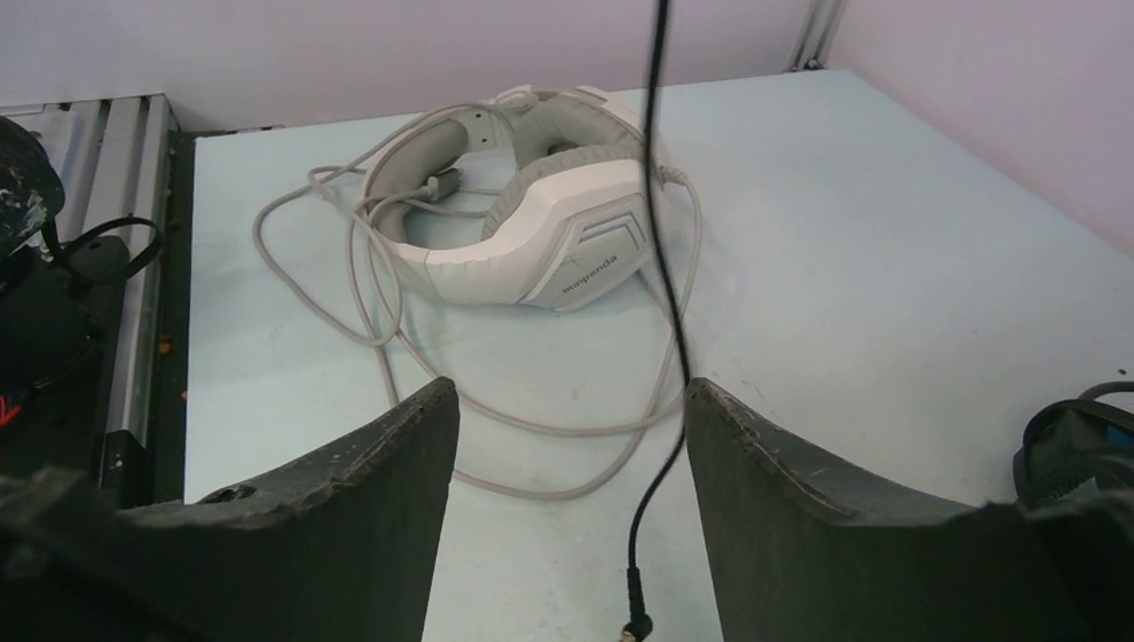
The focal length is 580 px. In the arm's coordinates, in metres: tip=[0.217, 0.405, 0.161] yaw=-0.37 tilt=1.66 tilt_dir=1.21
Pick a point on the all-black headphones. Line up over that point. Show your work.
All-black headphones: pixel (1073, 462)
Spot straight below the gripper: (544, 600)
Offset right in the picture ~ 0.234 m
Offset up in the picture ~ 0.042 m
Picture right, in the arm's axes = (cos(yaw), sin(yaw)) = (cos(-0.37), sin(-0.37)) = (0.932, -0.362)
Picture up, in the arm's axes = (-sin(yaw), cos(yaw)) = (0.362, 0.932)
Move = offset right * picture right + offset up * picture up = 0.234 * (0.932, -0.362) + 0.042 * (0.362, 0.932) = (0.233, -0.046) m
Goal = tip + move = (0.217, 0.405) + (0.233, -0.046) = (0.450, 0.359) m
Length of the move = sqrt(0.233**2 + (-0.046)**2) = 0.237 m
Already lined up (within 0.02 m)? 0.237 >= 0.02, so no
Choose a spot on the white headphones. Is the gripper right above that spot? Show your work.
White headphones: pixel (564, 246)
Spot straight below the gripper: (544, 600)
Offset right in the picture ~ 0.003 m
Offset up in the picture ~ 0.163 m
Picture right, in the arm's axes = (cos(yaw), sin(yaw)) = (cos(-0.37), sin(-0.37)) = (0.932, -0.362)
Picture up, in the arm's axes = (-sin(yaw), cos(yaw)) = (0.362, 0.932)
Move = offset right * picture right + offset up * picture up = 0.003 * (0.932, -0.362) + 0.163 * (0.362, 0.932) = (0.062, 0.151) m
Goal = tip + move = (0.217, 0.405) + (0.062, 0.151) = (0.279, 0.556) m
Length of the move = sqrt(0.062**2 + 0.151**2) = 0.163 m
Lined up (within 0.02 m)? 0.163 >= 0.02, so no
